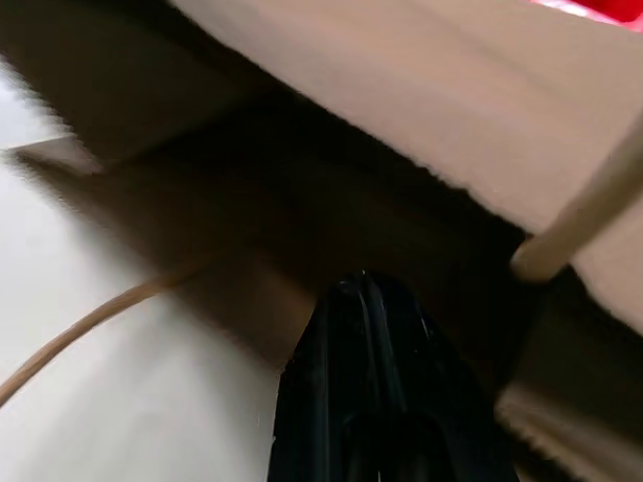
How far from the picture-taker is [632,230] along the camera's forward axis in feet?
0.20

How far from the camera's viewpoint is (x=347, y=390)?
0.197 ft

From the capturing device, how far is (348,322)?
70mm

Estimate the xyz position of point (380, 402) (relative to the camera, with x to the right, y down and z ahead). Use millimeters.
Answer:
(9, 24, 61)

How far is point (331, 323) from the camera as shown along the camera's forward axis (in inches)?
2.75

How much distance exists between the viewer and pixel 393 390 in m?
0.06

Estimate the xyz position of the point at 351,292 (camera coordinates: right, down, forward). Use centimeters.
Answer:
(0.6, 0.9, 7.7)

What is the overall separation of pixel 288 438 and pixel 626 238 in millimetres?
56

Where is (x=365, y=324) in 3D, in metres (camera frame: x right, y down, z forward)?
(0.007, 0.014, 0.070)

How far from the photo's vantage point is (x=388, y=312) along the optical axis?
72 millimetres

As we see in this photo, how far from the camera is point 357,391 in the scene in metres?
0.06

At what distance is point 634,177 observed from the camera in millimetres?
61

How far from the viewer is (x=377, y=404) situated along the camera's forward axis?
6.0cm
